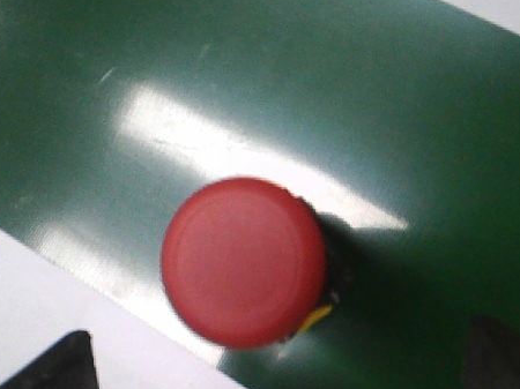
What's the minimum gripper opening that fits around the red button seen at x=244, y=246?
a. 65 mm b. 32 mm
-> b
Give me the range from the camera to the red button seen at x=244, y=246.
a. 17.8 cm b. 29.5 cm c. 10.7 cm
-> c
